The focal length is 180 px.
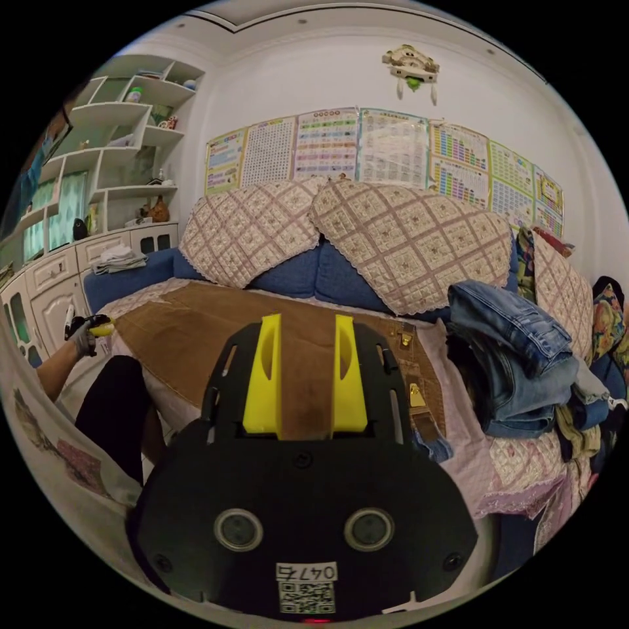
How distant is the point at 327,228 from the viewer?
0.83m

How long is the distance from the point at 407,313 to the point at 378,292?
0.529 feet

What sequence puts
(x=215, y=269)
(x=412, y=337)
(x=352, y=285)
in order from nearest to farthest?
(x=412, y=337)
(x=352, y=285)
(x=215, y=269)

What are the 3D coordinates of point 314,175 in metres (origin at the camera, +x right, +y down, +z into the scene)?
(-0.015, -1.035, 1.091)

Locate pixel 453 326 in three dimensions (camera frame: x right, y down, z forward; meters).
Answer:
(0.476, 0.023, 0.541)

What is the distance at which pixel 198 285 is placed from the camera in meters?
0.99

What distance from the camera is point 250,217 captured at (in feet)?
2.93

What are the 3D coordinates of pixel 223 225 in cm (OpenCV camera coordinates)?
(-56.1, -57.1, 94.2)

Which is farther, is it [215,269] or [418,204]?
[215,269]

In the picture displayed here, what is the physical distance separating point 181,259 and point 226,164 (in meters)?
1.02

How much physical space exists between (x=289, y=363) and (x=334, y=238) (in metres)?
0.63

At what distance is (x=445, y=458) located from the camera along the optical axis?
0.23m

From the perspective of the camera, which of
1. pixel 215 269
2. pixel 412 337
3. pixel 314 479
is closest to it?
pixel 314 479

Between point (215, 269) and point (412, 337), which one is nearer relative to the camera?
point (412, 337)

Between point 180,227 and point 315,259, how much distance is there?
1571mm

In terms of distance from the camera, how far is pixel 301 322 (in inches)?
27.05

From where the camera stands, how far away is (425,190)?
0.71 m

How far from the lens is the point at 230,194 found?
0.97m

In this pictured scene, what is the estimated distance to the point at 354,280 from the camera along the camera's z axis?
0.79 m

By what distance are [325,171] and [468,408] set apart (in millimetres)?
1499

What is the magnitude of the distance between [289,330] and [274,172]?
1.32 m

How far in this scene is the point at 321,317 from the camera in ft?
2.41
